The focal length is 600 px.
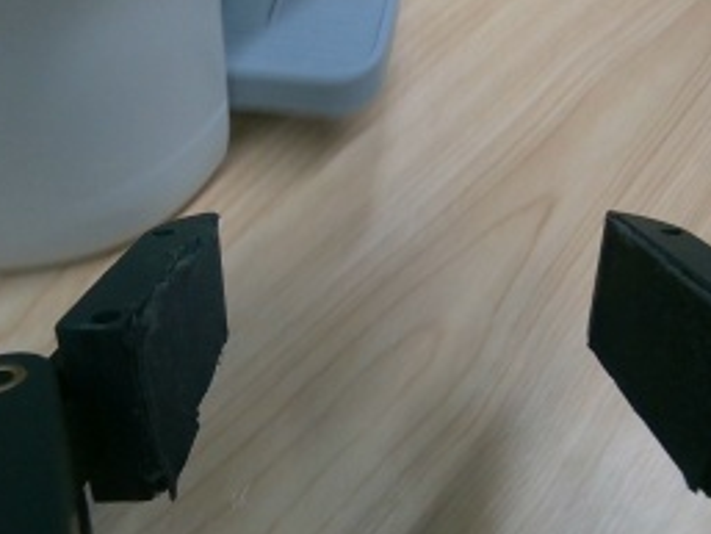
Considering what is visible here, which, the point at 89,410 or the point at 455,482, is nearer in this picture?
the point at 89,410

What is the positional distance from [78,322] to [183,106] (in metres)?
0.064

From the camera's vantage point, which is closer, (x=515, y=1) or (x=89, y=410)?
(x=89, y=410)

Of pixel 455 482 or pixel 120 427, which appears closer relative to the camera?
pixel 120 427

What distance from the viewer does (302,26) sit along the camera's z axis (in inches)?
5.41

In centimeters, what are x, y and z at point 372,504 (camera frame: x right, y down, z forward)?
(0.3, 4.5, 11.4)

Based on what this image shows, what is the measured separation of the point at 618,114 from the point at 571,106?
0.014 metres

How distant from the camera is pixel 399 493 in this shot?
0.377 feet

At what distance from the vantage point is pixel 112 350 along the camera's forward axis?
0.069m

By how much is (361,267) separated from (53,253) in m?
0.067

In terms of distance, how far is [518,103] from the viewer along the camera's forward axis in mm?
173

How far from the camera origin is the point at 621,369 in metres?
0.094

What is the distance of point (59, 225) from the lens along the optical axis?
0.124 m

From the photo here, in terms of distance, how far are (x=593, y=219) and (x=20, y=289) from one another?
13.7 centimetres

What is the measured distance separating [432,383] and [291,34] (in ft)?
0.273

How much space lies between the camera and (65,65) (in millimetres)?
99

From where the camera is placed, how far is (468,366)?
0.426 ft

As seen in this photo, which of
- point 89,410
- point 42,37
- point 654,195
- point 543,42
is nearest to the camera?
point 89,410

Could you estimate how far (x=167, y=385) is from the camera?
0.078 metres

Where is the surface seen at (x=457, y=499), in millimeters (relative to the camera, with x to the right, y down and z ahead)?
(20, 45, 115)

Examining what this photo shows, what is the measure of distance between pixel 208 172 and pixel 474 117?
0.248 ft

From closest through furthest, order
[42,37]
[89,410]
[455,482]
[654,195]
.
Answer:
[89,410]
[42,37]
[455,482]
[654,195]

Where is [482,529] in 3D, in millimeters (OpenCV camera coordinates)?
(24, 50, 112)
